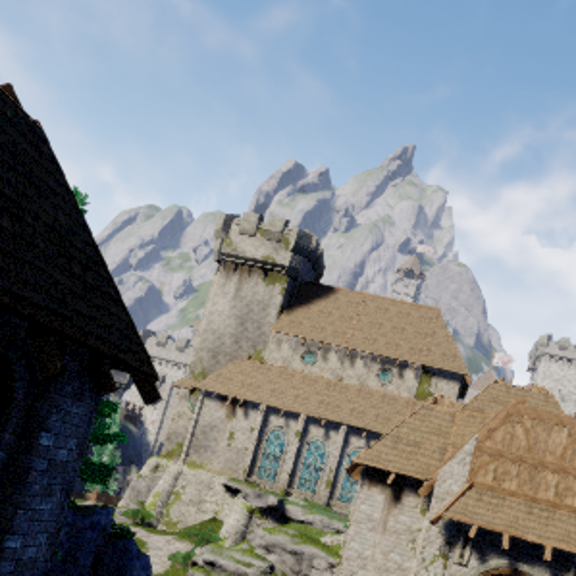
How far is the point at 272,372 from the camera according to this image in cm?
4561

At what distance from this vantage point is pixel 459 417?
24.7 m

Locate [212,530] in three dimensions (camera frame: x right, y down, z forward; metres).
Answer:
(-4.71, 15.27, 36.82)

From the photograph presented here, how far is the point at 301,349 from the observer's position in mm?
47703

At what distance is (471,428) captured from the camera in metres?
23.6

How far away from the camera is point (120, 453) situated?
5892 cm

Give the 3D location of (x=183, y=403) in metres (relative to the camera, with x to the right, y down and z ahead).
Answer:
(-8.12, 9.35, 48.27)

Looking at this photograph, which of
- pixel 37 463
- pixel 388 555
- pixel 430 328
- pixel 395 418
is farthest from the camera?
pixel 430 328

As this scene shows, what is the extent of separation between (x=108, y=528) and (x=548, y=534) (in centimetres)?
1361

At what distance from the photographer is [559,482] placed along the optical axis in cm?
1913

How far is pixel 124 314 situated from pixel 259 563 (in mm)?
19810

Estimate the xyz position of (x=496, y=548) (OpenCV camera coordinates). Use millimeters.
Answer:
(6890, 8591, 18774)

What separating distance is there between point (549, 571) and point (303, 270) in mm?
35718

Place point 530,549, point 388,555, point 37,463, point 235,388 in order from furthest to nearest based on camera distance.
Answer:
point 235,388, point 388,555, point 530,549, point 37,463

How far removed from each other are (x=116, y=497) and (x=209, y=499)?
2056 centimetres

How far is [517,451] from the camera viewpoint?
19772 mm

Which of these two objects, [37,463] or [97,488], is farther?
[97,488]

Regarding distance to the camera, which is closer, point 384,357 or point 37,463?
point 37,463

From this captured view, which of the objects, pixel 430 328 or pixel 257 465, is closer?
pixel 257 465

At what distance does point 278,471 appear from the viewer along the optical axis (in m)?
41.9

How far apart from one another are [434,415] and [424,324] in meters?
23.9

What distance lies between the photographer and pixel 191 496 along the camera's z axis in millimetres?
41819

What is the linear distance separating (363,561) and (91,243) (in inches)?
677
